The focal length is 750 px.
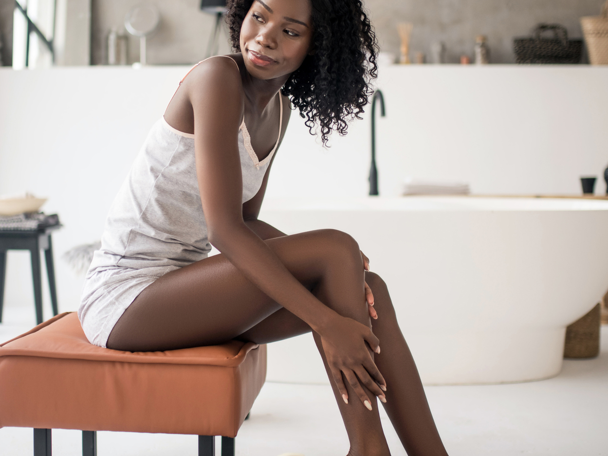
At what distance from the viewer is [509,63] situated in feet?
14.7

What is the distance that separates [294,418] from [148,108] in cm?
243

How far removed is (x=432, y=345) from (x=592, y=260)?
619 mm

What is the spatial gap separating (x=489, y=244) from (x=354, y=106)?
1.06 metres

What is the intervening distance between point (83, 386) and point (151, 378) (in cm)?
13

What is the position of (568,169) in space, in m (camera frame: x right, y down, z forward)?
(1.45, -0.32, 4.30)

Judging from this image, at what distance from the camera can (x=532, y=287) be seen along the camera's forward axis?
8.68ft

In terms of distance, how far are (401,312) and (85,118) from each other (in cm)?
239

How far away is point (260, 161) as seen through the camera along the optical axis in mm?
1572

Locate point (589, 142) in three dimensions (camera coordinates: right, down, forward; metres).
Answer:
(1.56, -0.47, 4.28)

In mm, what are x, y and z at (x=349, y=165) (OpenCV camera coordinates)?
(251, -349, 4231)

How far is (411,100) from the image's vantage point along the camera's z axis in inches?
167

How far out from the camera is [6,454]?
1860 mm

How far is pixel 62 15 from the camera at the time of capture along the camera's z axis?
14.3ft

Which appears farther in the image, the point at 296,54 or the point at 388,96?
the point at 388,96

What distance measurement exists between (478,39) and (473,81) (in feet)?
0.92

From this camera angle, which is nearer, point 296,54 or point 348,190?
point 296,54

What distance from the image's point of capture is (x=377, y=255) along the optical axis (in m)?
2.58

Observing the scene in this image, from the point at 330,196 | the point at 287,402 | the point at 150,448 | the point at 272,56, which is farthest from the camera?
the point at 330,196

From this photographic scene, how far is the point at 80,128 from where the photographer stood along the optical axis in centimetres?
418

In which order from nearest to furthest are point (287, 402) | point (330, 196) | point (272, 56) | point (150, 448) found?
point (272, 56)
point (150, 448)
point (287, 402)
point (330, 196)

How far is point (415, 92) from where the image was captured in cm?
424

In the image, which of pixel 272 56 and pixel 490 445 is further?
pixel 490 445
